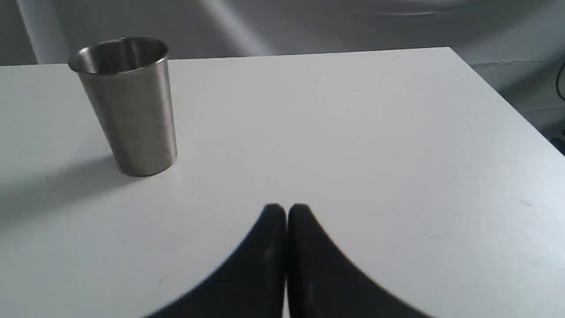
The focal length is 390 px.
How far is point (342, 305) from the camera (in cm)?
6.4
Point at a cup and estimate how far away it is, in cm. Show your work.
Location: (128, 105)
Opposite edges: (110, 40), (172, 165)
Span in pixels = sqrt((172 - 110)**2 + (165 - 40)**2) = 140 px
True span ~ 14.1 cm
Depth = focal length * true span / span in pixels = 390 * 14.1 / 140 = 39.3 cm
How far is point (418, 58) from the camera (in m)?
0.689
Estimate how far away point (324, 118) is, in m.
0.517
